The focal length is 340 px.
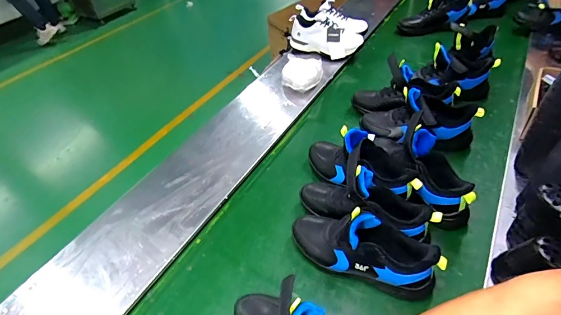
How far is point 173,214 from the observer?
2.692ft

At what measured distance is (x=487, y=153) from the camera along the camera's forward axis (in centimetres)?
90.6

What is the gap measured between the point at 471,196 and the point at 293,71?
28.66 inches

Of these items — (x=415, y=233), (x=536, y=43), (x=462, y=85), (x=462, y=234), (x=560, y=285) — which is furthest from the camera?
(x=536, y=43)

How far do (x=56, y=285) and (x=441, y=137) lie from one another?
989 millimetres

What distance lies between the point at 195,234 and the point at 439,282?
0.537 m

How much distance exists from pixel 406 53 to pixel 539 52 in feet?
1.536

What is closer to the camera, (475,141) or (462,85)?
(475,141)

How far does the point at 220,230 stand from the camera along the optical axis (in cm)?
81.9

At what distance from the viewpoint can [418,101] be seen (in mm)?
938

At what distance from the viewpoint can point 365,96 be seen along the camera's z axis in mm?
1083

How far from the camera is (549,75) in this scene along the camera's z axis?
0.900m

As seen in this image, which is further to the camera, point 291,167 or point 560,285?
point 291,167

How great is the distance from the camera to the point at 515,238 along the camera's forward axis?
25.19 inches

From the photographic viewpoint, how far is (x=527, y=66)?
1.344 metres

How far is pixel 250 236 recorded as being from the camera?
79.9 cm

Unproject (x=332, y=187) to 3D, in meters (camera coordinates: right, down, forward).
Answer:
(0.125, 0.073, 0.831)

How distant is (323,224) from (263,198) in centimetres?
20.2

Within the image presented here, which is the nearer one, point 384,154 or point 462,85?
point 384,154

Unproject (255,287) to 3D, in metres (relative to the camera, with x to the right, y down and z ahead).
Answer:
(-0.052, 0.272, 0.706)

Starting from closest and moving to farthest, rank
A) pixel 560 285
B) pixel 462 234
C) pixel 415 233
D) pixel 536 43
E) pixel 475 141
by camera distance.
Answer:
1. pixel 560 285
2. pixel 415 233
3. pixel 462 234
4. pixel 475 141
5. pixel 536 43

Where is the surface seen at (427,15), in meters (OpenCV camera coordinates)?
(0.609, -0.591, 1.431)

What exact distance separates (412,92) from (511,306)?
0.685m
